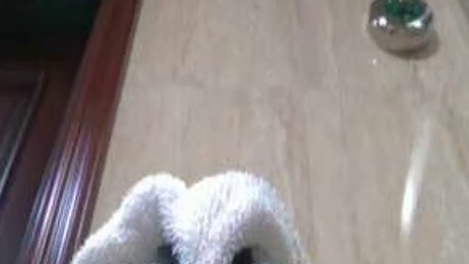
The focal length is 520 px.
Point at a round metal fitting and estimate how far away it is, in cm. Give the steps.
Pixel: (400, 18)
Edges: (368, 20), (432, 20)
Size in pixels = 432 - 368 = 64 px
Physical size ~ 8.9 cm
Depth = focal length * physical size / size in pixels = 520 * 8.9 / 64 = 72.3 cm
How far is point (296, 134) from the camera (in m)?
0.664
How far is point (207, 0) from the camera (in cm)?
87.4
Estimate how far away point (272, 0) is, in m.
0.857
